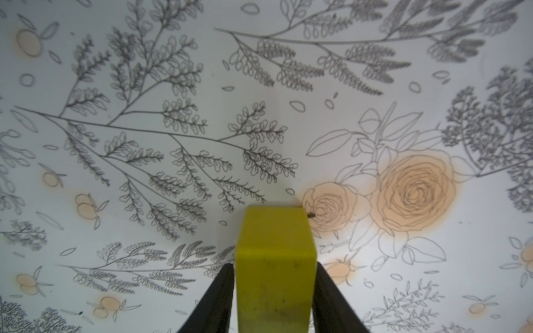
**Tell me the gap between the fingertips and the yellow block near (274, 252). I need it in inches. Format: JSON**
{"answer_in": 1.4}

